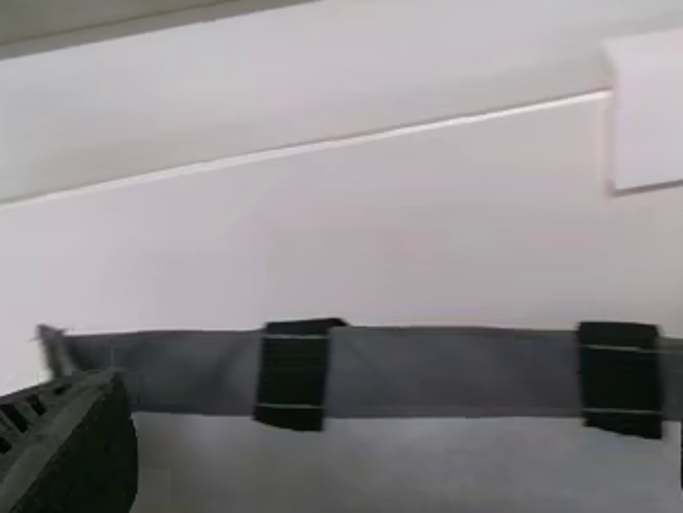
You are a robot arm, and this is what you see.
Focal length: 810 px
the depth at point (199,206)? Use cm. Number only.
39.3
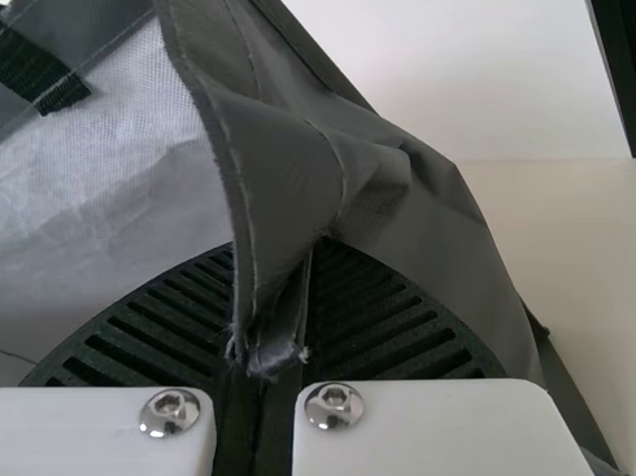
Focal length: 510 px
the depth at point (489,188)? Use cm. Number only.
51.2
